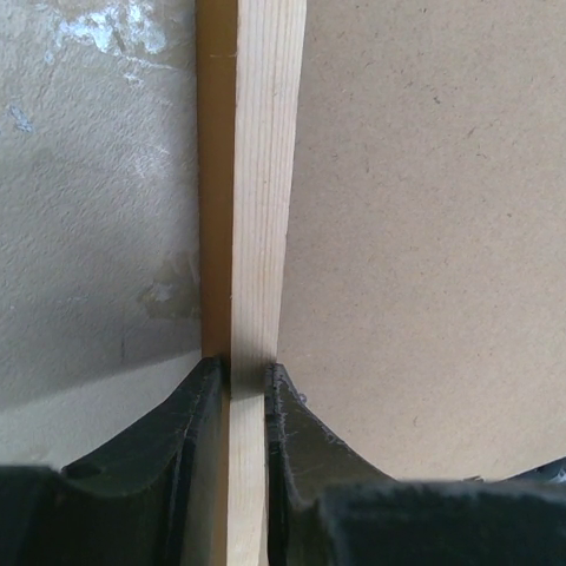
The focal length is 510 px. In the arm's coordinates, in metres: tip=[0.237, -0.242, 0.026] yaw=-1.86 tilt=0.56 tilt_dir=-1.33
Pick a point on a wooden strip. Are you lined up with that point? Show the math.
Wooden strip: pixel (254, 329)
Going straight down, the gripper lands at: (243, 370)
Gap right in the image ~ 0.000 m
Gap up in the image ~ 0.020 m
Image right, in the arm's axes = (cos(yaw), sin(yaw)) = (cos(-1.86), sin(-1.86)) = (-0.285, -0.958)
Image up, in the arm's axes = (-sin(yaw), cos(yaw)) = (0.958, -0.285)
Move = gap right * image right + gap up * image up = 0.000 * (-0.285, -0.958) + 0.020 * (0.958, -0.285) = (0.019, -0.006) m
Goal = tip + move = (0.237, -0.242) + (0.019, -0.006) = (0.256, -0.248) m
Distance to move = sqrt(0.019**2 + (-0.006)**2) = 0.01992 m
Lined up (within 0.02 m)? 0.01992 < 0.02, so yes
